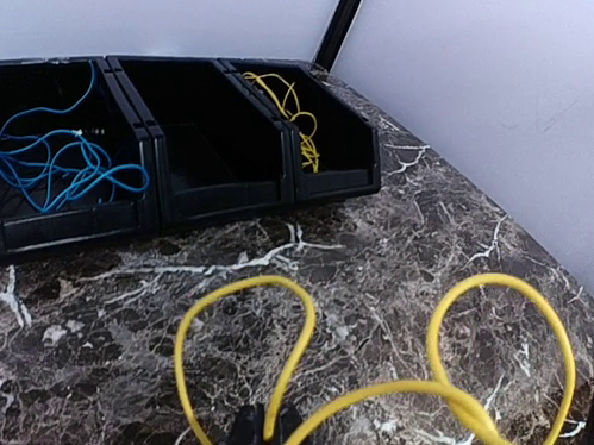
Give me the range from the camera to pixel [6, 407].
Its depth is about 16.6 centimeters.
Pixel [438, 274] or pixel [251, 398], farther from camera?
Farther: pixel [438, 274]
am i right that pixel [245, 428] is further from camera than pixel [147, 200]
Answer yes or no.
no
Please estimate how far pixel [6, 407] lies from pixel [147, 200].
15.9 centimeters
